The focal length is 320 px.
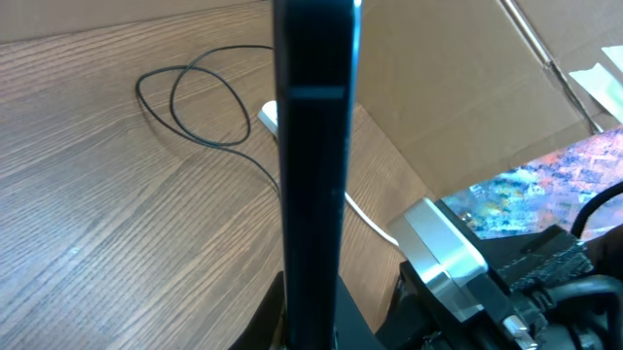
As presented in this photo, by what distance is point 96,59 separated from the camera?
0.487m

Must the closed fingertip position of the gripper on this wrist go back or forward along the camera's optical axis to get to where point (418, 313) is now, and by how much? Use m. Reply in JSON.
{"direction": "forward", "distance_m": 0.072}

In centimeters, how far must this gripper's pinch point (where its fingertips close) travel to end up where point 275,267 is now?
45.7

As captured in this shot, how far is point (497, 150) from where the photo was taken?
894 millimetres

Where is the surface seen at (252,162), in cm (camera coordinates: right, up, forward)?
(-11.3, 2.5, 59.9)

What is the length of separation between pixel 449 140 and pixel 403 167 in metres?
0.155

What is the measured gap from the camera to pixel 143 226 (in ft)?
1.398

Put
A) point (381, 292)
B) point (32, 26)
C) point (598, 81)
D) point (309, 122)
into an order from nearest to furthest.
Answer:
point (309, 122)
point (32, 26)
point (381, 292)
point (598, 81)

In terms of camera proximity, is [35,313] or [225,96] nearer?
[35,313]

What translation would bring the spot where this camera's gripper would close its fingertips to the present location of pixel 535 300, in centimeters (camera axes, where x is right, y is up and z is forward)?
(9.3, -1.8, 3.4)

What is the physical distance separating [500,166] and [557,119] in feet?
0.595

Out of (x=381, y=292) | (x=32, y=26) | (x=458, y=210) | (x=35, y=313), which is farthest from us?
(x=458, y=210)

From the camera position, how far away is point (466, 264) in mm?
120

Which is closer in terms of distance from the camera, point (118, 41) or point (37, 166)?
point (37, 166)

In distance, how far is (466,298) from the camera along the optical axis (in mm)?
118

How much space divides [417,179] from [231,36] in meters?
0.682

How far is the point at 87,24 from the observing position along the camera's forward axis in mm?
491

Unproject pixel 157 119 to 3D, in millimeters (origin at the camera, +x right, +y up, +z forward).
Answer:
(-250, 92, 508)

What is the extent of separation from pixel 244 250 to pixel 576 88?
0.853 meters

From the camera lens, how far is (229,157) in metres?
0.569

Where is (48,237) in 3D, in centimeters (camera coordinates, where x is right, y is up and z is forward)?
(-30.0, -7.0, 35.6)

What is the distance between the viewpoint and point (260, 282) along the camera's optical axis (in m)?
0.501

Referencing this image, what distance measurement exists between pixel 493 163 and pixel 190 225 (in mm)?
846

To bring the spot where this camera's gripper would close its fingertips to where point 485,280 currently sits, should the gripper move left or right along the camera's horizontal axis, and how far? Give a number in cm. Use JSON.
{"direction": "right", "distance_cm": 6.5}

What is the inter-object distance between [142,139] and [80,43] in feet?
0.585

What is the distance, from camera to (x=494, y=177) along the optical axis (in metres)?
0.962

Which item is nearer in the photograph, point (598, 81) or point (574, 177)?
point (598, 81)
